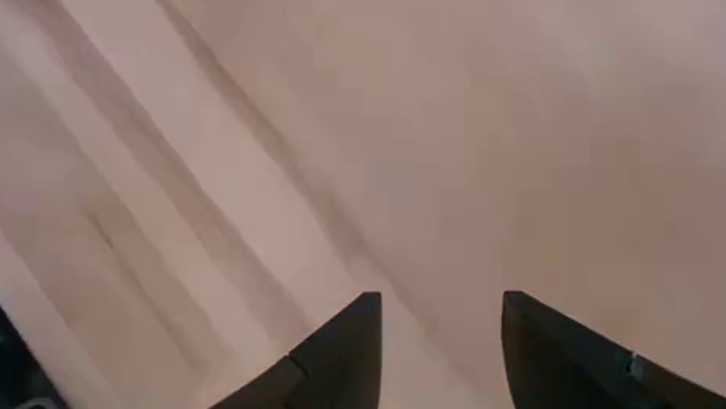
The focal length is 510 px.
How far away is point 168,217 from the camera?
0.834ft

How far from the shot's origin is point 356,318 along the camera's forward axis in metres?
0.089

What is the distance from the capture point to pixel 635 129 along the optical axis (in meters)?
0.153

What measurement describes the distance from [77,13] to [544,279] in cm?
25.4

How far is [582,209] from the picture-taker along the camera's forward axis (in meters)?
0.163

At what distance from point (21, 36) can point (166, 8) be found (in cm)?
11.0

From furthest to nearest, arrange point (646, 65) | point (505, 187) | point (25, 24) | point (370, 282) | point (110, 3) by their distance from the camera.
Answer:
1. point (25, 24)
2. point (110, 3)
3. point (370, 282)
4. point (505, 187)
5. point (646, 65)

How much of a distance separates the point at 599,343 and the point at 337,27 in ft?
0.511

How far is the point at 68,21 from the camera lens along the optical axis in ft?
0.873

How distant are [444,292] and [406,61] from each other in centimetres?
8.6

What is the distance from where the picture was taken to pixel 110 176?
270mm

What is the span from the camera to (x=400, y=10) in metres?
0.183

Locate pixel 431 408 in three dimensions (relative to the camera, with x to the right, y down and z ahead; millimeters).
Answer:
(28, 82, 201)

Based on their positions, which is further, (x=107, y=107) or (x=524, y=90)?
(x=107, y=107)

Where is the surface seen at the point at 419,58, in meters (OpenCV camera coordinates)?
(0.020, -0.052, 0.183)

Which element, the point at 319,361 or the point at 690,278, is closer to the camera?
the point at 319,361

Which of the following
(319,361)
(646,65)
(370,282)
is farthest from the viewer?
(370,282)

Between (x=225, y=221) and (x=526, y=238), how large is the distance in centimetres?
13.6

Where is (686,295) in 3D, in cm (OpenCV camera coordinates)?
(10.1, 2.8, 15.2)

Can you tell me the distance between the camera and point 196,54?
23.0 cm

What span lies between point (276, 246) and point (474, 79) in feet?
0.363

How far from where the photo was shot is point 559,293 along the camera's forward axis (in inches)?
6.73
